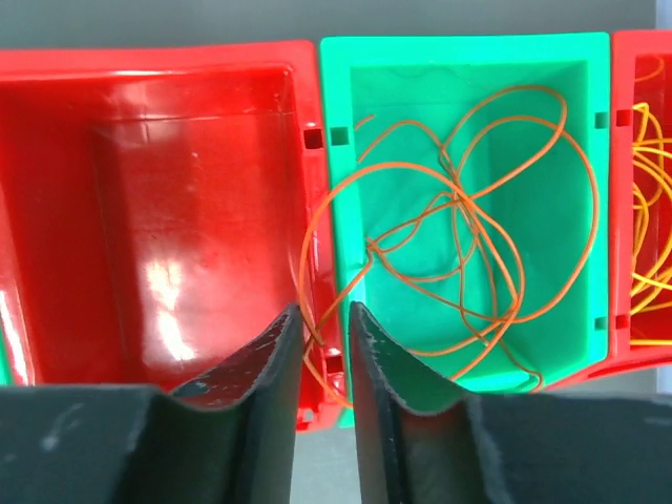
- the point at (2,277) further than 30 centimeters from cam
- no
- How far off is the point at (306,135) from whoever took this picture in cm? Roughly is fine.
- 15 centimeters
- Range to the point at (589,195) in cm? Roughly is fine.
- 18 centimeters
- what depth is the point at (479,41) at
Report lengths in cm. Roughly is fine.
- 16 centimeters
